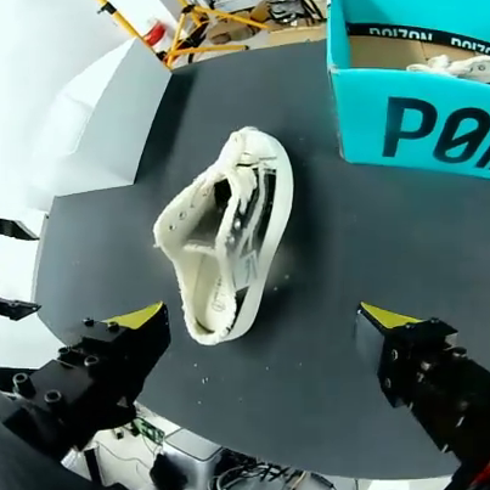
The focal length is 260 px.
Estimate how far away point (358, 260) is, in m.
0.268
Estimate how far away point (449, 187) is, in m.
0.248
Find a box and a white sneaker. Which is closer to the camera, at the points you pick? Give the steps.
Box: at (401, 118), depth ≈ 19.3 cm
White sneaker: at (209, 210), depth ≈ 28.9 cm
Comparison: 19.3 < 28.9
Closer: box
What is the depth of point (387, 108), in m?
0.188
